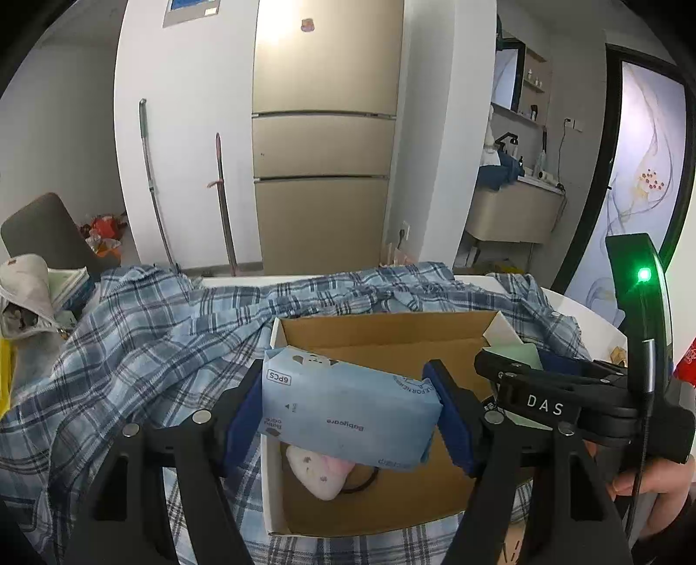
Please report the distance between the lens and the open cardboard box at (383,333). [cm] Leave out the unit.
26.3
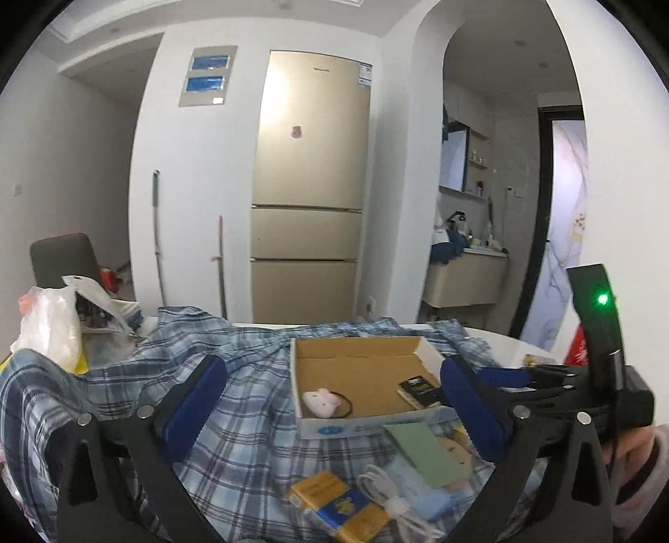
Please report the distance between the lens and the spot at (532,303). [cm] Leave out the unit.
163.0
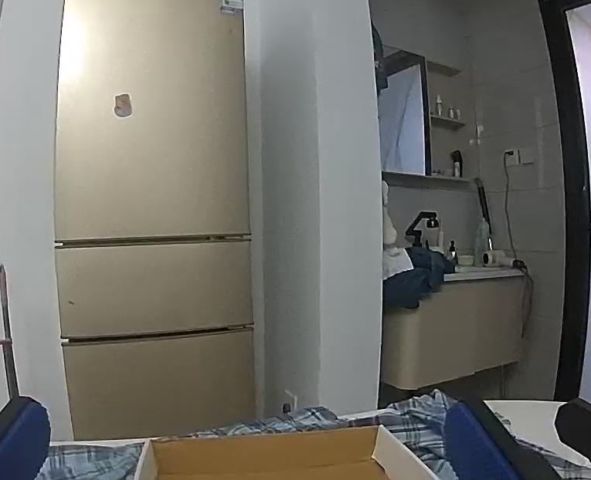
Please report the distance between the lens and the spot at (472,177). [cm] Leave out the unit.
235.9
